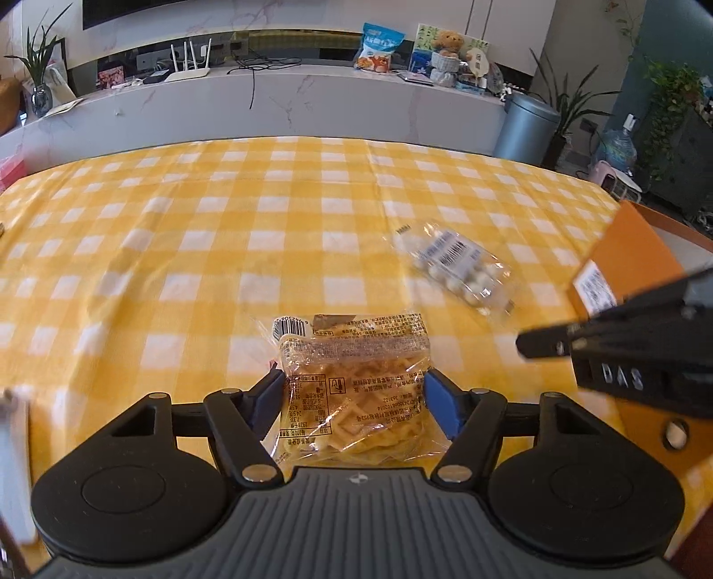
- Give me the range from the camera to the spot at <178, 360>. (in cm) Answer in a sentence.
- The estimated depth of the spot at <178, 360> from the camera is 18.8 centimetres.
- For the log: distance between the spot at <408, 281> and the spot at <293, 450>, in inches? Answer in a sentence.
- Taking depth into account, the spot at <408, 281> and the spot at <293, 450> are 6.5 inches apart.
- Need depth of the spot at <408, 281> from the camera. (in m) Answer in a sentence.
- The depth of the spot at <408, 281> is 0.259 metres.
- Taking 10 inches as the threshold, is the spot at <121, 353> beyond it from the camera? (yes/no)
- No.
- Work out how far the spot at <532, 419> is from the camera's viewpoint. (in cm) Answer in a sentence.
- The camera is separated from the spot at <532, 419> by 8.4 centimetres.
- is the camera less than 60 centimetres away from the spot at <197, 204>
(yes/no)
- Yes.
